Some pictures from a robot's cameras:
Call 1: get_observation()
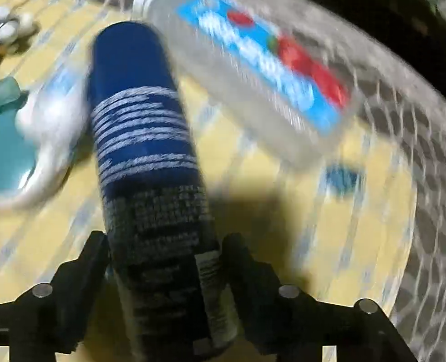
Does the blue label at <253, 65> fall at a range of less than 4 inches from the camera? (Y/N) N
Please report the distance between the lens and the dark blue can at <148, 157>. 4.1 inches
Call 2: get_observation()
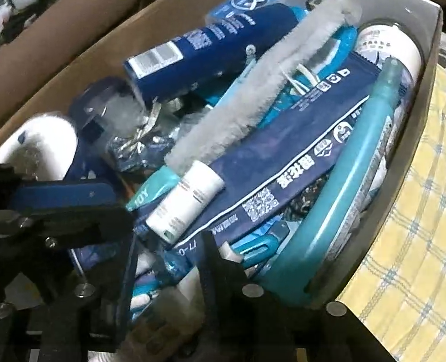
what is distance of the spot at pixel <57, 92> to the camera 8.1 inches
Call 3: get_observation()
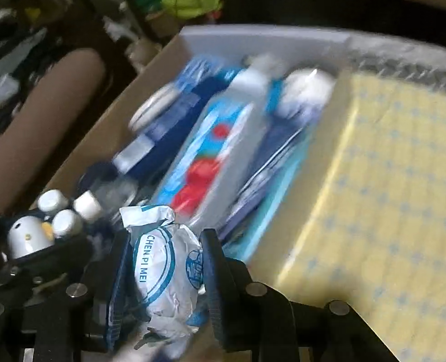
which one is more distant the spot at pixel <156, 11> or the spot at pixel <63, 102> The spot at pixel <156, 11>
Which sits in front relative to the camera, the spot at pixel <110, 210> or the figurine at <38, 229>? The figurine at <38, 229>
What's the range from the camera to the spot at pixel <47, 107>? 26.4 inches
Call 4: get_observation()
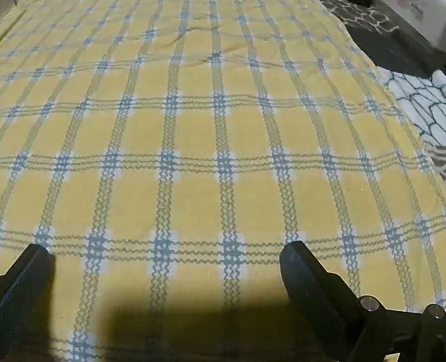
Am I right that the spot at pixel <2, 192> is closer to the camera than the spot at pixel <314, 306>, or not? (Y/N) N
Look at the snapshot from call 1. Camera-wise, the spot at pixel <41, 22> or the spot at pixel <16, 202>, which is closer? The spot at pixel <16, 202>
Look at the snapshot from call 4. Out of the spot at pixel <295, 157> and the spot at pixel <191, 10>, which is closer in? The spot at pixel <295, 157>
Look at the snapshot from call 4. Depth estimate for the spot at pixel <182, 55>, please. 7.6 inches
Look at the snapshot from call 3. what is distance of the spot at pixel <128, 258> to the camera 4.2 inches
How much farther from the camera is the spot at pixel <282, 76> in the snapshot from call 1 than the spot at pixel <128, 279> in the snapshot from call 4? 1.3 inches
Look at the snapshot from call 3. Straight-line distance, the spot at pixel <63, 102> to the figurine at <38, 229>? 27.5 inches
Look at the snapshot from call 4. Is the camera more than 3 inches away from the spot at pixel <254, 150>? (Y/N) Y
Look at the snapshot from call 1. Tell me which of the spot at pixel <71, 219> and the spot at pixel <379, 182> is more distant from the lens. The spot at pixel <379, 182>
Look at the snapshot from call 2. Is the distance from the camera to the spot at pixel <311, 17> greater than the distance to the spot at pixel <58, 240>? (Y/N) Y
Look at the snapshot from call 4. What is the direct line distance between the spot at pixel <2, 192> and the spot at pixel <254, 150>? 5.5 inches
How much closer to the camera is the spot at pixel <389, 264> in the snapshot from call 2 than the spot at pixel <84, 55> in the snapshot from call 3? 21.9 inches
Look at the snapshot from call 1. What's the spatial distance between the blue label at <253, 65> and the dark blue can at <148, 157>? 3.0 inches
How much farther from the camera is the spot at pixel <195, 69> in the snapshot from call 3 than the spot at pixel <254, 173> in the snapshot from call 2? 8.1 inches
